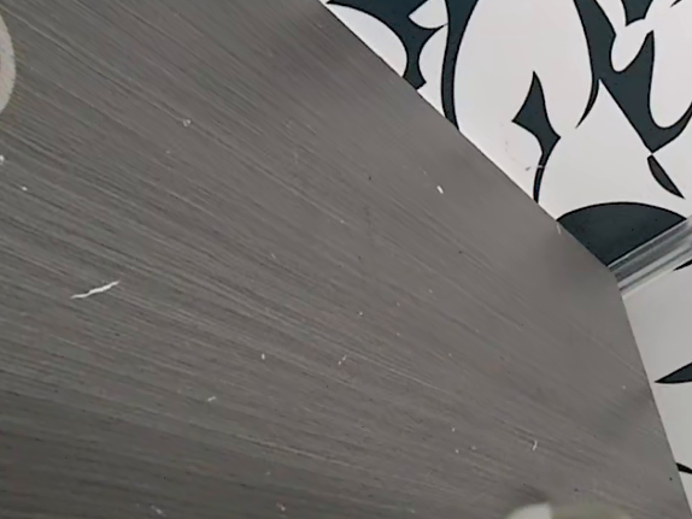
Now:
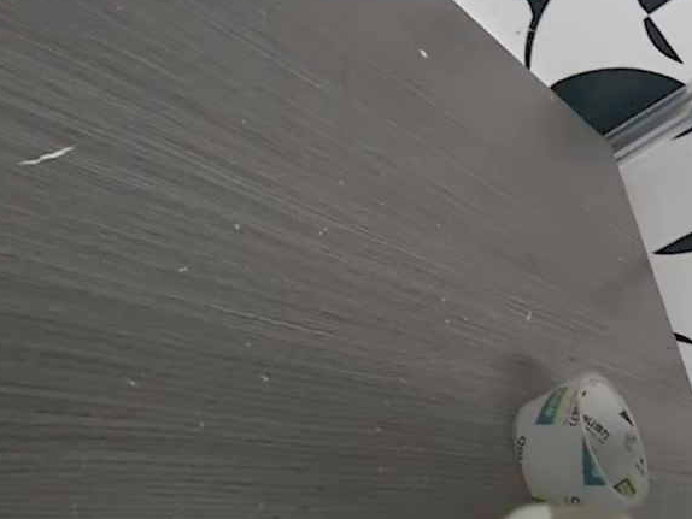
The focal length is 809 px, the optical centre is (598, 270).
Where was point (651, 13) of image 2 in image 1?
[654, 152]
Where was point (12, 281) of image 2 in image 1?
[56, 409]
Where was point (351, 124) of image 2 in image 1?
[371, 257]
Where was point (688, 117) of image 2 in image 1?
[690, 249]
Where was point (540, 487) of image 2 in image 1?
out of view
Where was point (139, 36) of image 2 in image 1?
[184, 177]
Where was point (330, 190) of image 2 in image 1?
[350, 321]
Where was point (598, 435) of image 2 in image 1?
out of view
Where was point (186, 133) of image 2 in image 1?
[221, 266]
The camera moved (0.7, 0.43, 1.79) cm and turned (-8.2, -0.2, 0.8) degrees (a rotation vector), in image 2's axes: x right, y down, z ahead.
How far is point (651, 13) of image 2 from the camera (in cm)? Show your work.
Same point in image 1: (654, 152)
Lens distortion: small, but non-square pixels can throw off triangulation
Depth by eye ≈ 90.1 cm
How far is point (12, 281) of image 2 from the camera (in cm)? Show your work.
Same point in image 1: (56, 409)
Lens distortion: small, but non-square pixels can throw off triangulation
Depth by eye ≈ 26.9 cm
